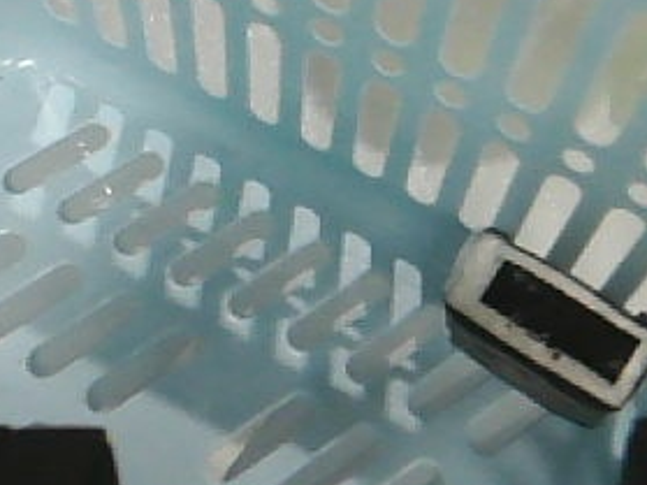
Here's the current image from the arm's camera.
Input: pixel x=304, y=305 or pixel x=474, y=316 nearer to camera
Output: pixel x=474, y=316
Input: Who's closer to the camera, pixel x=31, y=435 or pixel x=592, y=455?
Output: pixel x=31, y=435
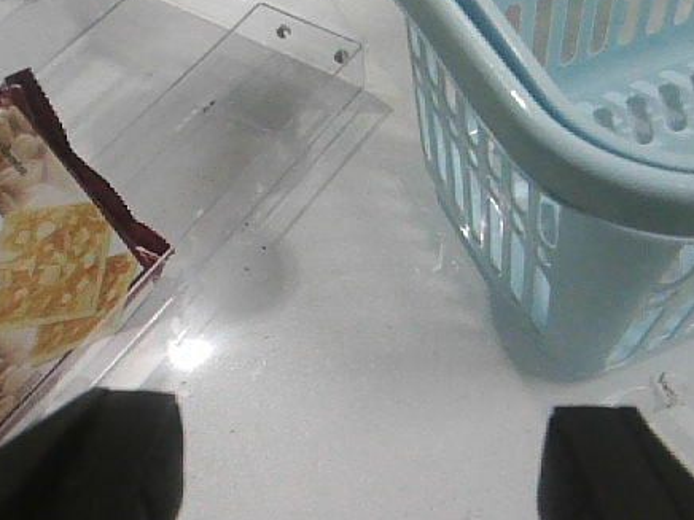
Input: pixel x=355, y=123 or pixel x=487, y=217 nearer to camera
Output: pixel x=487, y=217
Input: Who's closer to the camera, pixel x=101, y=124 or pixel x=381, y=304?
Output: pixel x=381, y=304
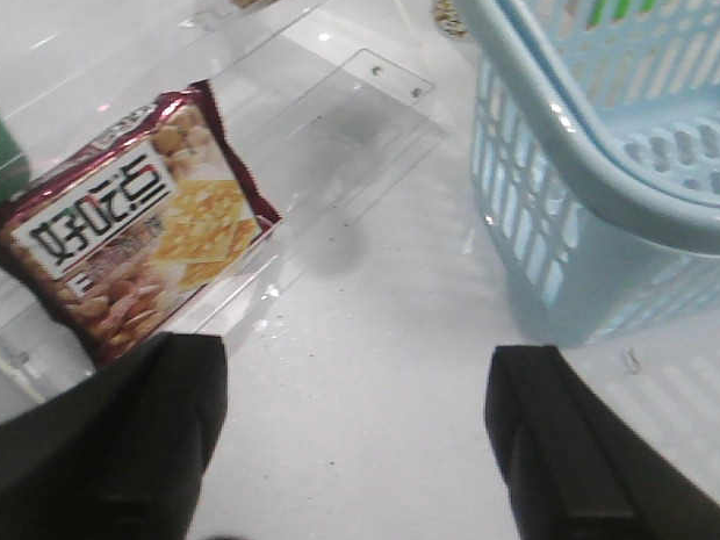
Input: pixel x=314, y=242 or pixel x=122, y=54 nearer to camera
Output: pixel x=314, y=242
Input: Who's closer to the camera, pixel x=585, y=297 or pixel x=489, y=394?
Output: pixel x=489, y=394
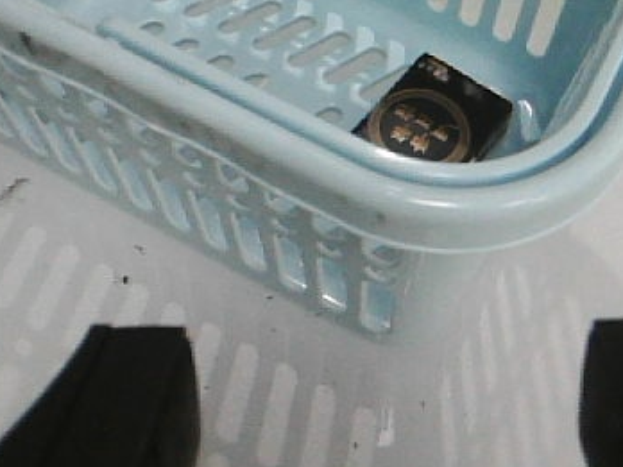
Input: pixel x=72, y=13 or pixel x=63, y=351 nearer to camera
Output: pixel x=63, y=351
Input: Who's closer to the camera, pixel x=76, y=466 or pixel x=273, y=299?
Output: pixel x=76, y=466
